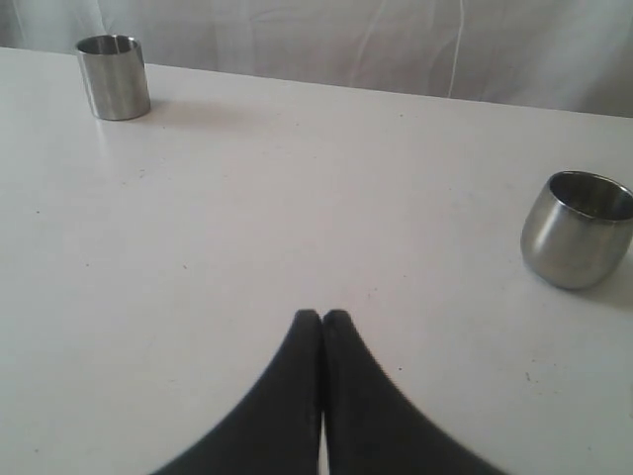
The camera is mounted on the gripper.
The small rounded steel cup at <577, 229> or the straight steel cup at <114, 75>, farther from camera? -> The straight steel cup
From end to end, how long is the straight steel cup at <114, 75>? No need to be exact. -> 109 mm
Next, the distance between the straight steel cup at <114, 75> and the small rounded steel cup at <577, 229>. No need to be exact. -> 502 mm
